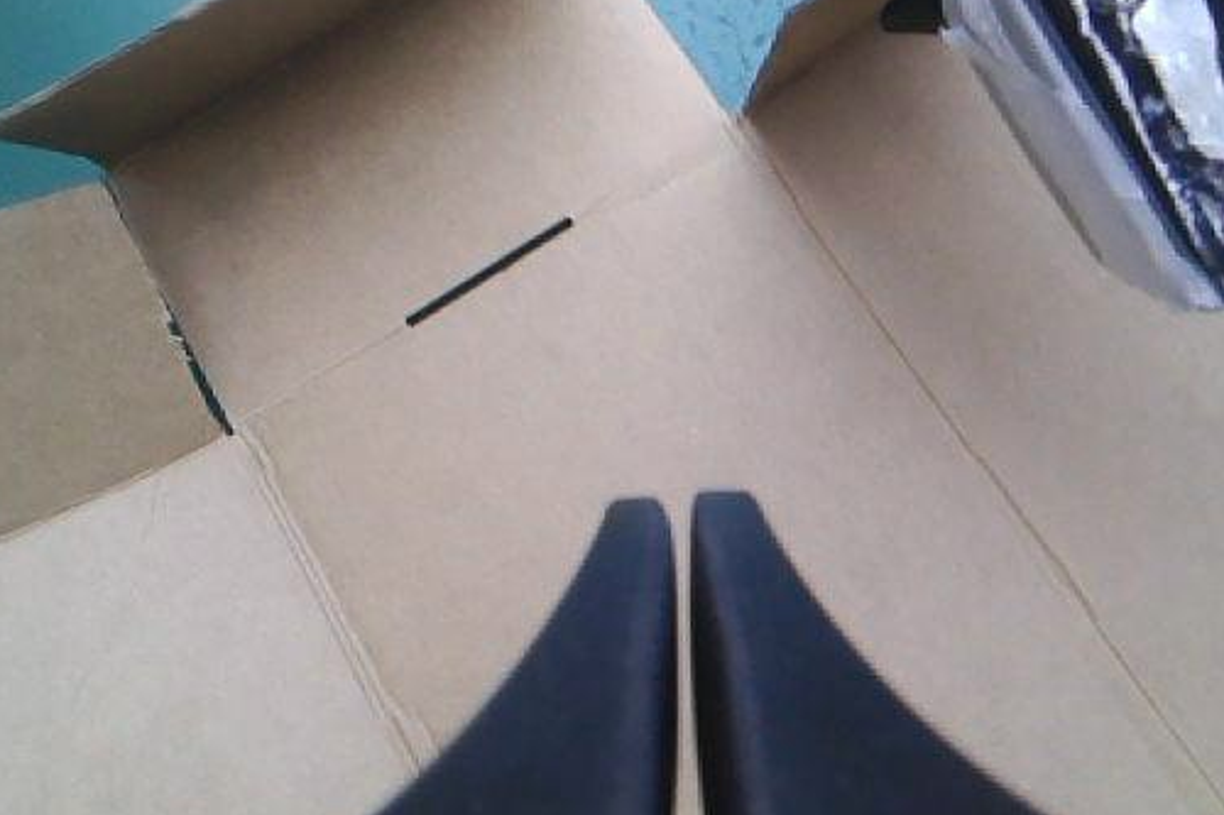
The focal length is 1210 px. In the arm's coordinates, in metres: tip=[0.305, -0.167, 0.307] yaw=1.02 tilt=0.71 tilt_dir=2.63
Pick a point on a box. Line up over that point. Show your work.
Box: pixel (1144, 547)
Going straight down, the gripper lands at: (708, 662)
Offset right in the picture ≈ 0.123 m
Offset up in the picture ≈ 0.029 m
Picture right, in the arm's axes = (cos(yaw), sin(yaw)) = (cos(1.02), sin(1.02)) = (0.523, 0.852)
Picture up, in the arm's axes = (-sin(yaw), cos(yaw)) = (-0.852, 0.523)
Move = offset right × picture right + offset up × picture up = 0.123 × (0.523, 0.852) + 0.029 × (-0.852, 0.523) = (0.040, 0.120) m
Target = tip + move = (0.305, -0.167) + (0.040, 0.120) = (0.345, -0.047) m
Distance to move = √(0.040² + 0.120²) = 0.126 m
Lined up before moving (within 0.02 m)? 0.126 ≥ 0.02, so no
